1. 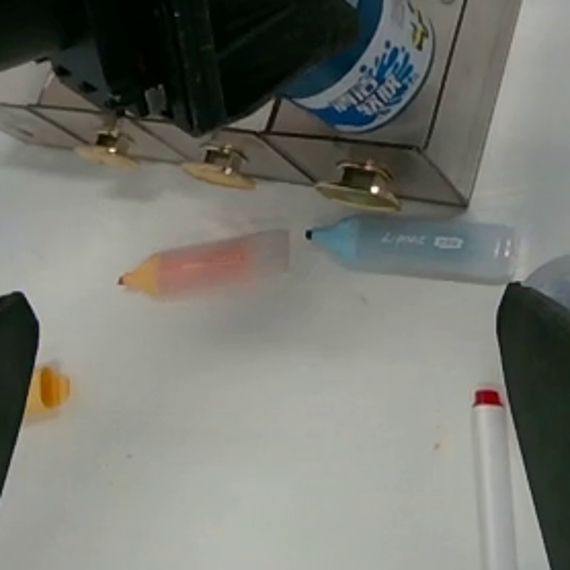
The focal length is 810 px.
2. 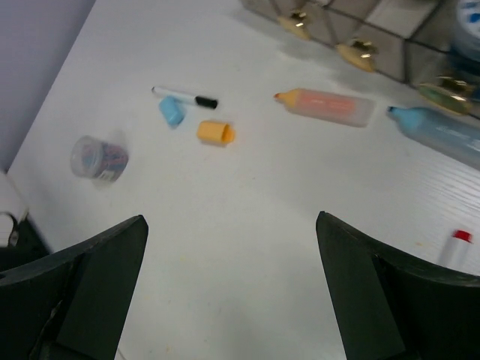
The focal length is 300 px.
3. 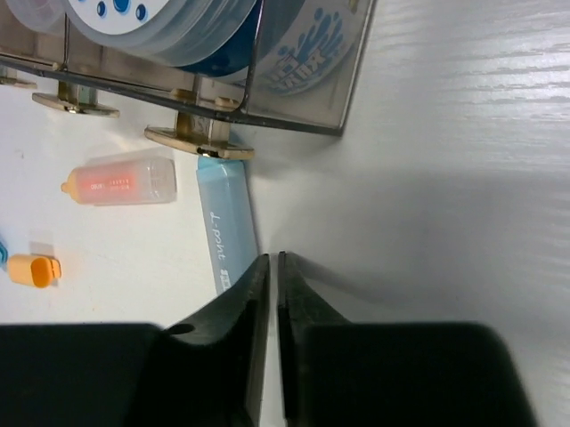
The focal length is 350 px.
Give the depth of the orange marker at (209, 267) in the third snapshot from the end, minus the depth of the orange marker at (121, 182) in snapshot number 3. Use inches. 9.1 inches
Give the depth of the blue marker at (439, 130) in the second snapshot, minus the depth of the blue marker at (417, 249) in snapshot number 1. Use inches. -5.1 inches
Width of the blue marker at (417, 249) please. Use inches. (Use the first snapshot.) 1.1 inches
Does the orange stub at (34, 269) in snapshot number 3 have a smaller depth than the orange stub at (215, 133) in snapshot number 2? yes
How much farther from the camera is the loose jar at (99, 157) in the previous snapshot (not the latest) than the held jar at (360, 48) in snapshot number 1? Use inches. 3.9 inches
